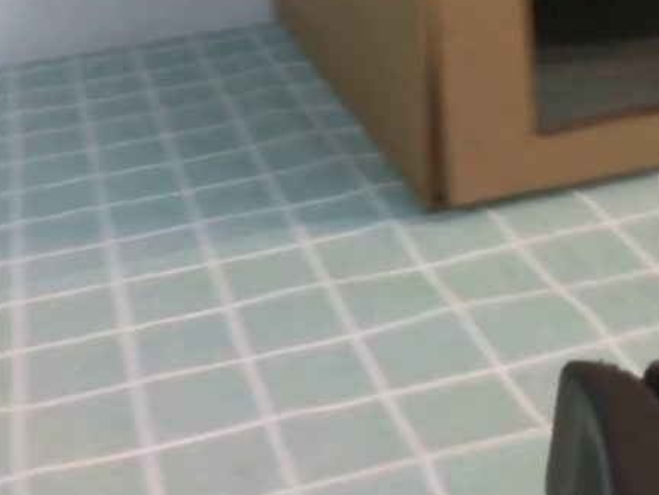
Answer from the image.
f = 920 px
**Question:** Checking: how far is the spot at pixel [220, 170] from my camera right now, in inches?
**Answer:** 21.1 in, roughly.

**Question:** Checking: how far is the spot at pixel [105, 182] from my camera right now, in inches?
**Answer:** 20.9 in, roughly.

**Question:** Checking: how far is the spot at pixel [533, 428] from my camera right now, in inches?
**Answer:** 13.8 in, roughly.

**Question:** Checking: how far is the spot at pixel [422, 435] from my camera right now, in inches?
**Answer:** 13.8 in, roughly.

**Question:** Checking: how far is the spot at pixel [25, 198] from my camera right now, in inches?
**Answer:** 20.5 in, roughly.

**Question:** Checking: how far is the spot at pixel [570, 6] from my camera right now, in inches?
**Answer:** 17.6 in, roughly.

